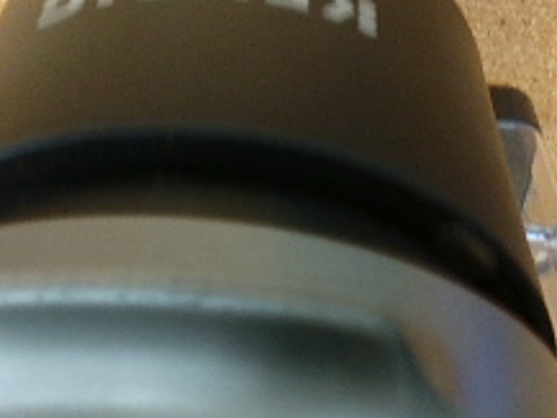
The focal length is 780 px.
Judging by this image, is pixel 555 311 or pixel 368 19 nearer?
pixel 368 19

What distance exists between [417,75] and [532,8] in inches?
11.23

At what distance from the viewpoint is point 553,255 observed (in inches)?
10.67

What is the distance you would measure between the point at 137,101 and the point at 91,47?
18mm

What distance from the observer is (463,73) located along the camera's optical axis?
146 mm

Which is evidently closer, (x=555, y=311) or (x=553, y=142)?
(x=555, y=311)

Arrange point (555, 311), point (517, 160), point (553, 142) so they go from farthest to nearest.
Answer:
1. point (553, 142)
2. point (517, 160)
3. point (555, 311)

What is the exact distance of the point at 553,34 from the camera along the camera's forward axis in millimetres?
393

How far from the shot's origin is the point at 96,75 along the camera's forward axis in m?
0.111

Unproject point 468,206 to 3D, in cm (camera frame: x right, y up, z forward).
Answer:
(2.7, 0.0, 11.1)

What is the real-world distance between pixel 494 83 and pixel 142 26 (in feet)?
1.067

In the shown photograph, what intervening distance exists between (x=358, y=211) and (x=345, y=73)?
0.073 ft

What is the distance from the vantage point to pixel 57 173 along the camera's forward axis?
0.345ft

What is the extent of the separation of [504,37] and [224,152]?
32.7 centimetres

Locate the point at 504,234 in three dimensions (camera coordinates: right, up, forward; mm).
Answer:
(33, -4, 116)

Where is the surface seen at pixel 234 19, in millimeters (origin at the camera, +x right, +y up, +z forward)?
(-7, 29, 120)

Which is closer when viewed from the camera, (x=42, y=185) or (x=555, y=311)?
(x=42, y=185)

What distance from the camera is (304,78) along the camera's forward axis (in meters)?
0.112

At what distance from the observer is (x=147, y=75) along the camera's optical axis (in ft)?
0.357

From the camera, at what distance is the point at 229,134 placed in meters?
0.099

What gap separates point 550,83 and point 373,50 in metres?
0.316

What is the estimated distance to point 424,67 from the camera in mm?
132

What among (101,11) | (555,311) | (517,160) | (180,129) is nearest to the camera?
(180,129)
